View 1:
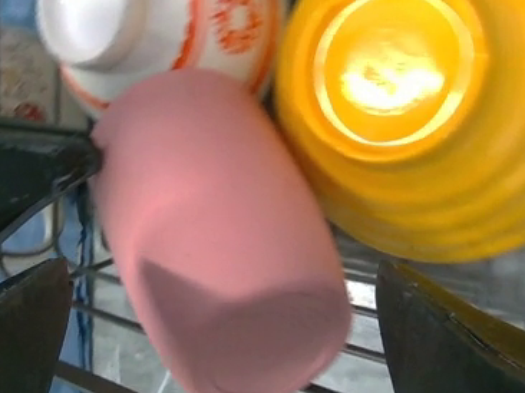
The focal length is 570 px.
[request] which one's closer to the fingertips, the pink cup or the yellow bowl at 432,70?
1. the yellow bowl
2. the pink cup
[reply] 2
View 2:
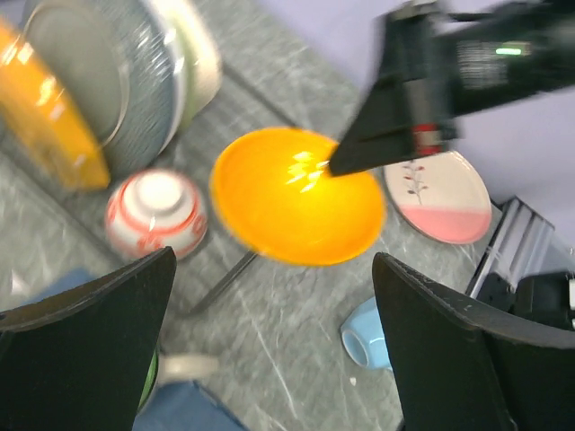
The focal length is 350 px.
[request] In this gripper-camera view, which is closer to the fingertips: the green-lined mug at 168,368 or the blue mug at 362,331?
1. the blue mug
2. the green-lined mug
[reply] 2
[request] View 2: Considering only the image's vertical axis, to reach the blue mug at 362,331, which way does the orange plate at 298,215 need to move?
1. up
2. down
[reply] 2
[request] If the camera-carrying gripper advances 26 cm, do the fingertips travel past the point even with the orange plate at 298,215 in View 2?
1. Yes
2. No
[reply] 1
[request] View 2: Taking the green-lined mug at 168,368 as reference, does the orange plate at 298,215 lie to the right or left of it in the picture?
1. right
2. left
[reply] 1
